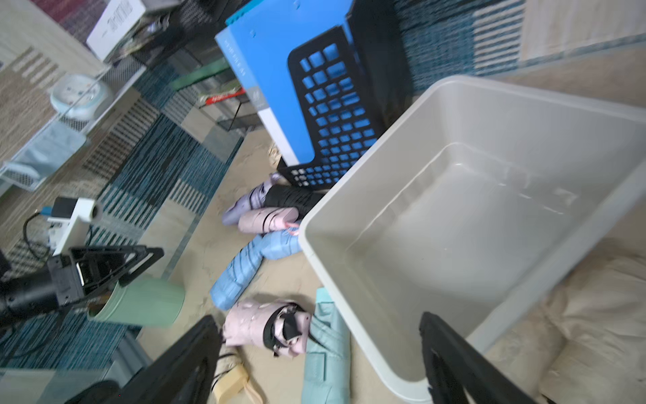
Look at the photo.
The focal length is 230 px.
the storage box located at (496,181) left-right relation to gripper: right
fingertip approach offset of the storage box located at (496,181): 26cm
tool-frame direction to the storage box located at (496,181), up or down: down
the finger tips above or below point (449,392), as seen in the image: above
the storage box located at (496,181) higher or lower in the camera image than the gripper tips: higher
